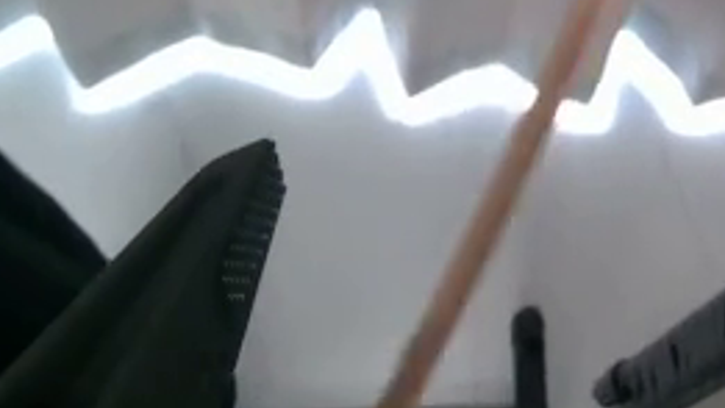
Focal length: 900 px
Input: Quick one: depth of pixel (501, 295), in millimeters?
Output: ~1171 mm
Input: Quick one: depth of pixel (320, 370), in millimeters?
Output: ~1156 mm
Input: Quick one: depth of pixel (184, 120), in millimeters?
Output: ~1241 mm
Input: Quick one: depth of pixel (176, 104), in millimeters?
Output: ~1247 mm
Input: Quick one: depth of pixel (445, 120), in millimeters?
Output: ~1231 mm
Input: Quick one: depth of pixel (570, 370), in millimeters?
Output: ~1142 mm
